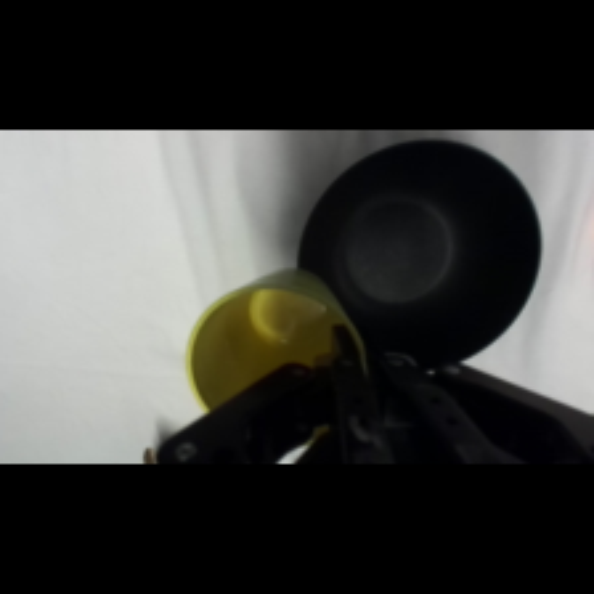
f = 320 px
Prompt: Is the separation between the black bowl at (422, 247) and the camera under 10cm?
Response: no

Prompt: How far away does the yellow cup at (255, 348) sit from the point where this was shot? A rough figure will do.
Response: 20cm from the camera.

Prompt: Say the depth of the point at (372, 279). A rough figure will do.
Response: Close to 30cm.

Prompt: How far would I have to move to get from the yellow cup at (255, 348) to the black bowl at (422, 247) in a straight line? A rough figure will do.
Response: My estimate is 18cm.

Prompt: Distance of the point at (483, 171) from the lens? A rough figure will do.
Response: It's roughly 22cm from the lens.

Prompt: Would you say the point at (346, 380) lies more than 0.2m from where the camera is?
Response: no

